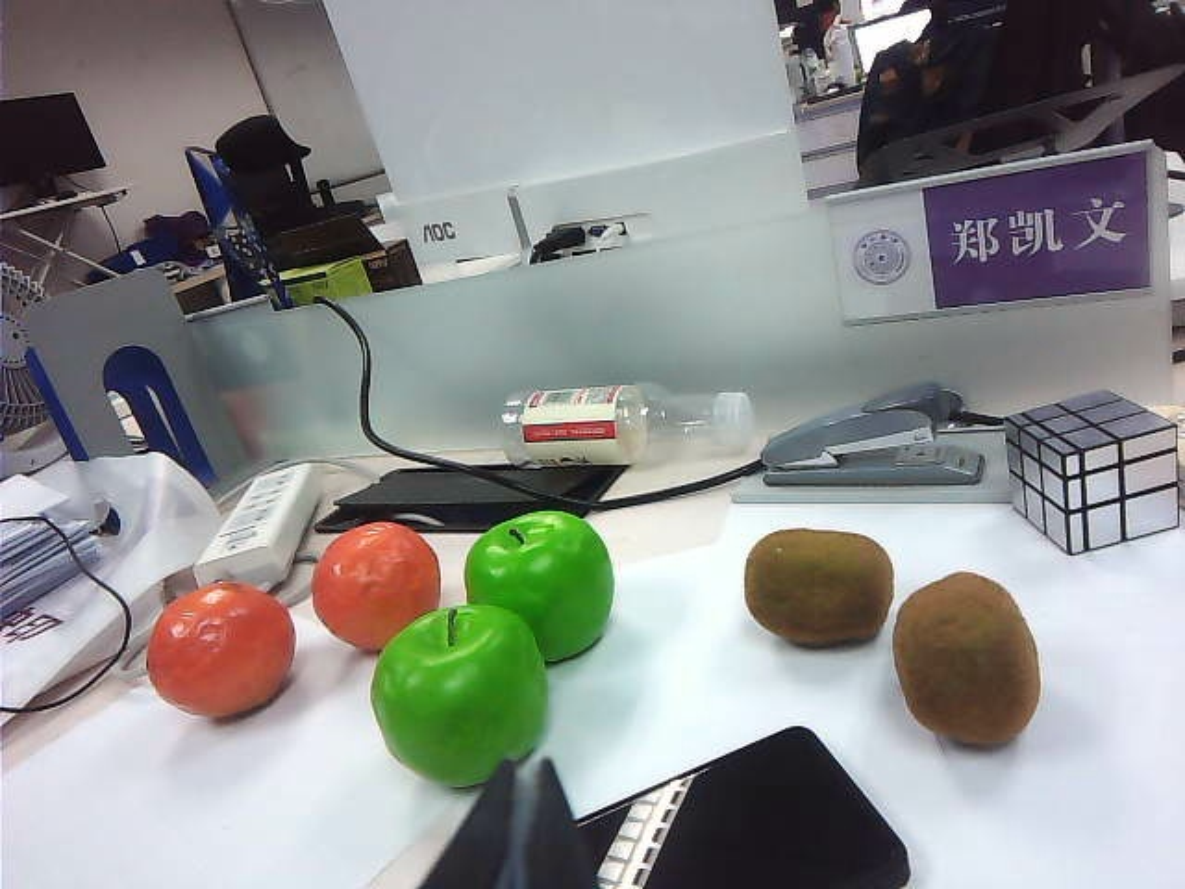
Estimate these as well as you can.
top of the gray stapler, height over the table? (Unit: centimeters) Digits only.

5.4

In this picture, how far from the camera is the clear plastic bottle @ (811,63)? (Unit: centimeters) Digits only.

361.0

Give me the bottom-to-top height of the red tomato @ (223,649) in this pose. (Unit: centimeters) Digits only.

7.0

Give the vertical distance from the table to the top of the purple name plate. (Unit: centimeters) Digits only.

15.3

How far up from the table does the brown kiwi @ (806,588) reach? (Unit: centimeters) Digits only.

5.2

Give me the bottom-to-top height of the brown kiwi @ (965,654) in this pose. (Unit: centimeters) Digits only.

5.8

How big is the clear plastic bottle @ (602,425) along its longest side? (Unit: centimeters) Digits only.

20.5

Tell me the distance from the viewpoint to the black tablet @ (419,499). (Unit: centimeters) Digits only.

69.7

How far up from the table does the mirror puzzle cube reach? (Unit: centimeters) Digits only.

5.6

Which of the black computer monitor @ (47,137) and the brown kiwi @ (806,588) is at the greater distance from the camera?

black computer monitor

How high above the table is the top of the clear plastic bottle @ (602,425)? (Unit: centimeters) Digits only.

5.6

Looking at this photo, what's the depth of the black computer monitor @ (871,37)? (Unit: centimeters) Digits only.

353.7

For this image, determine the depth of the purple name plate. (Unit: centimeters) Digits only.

49.9

